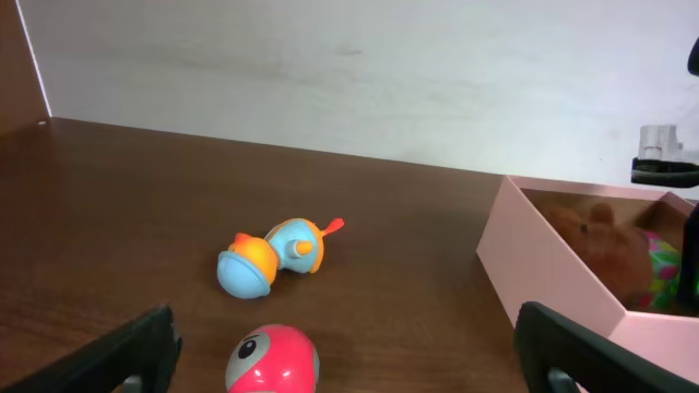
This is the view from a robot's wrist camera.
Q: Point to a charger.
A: Not in view
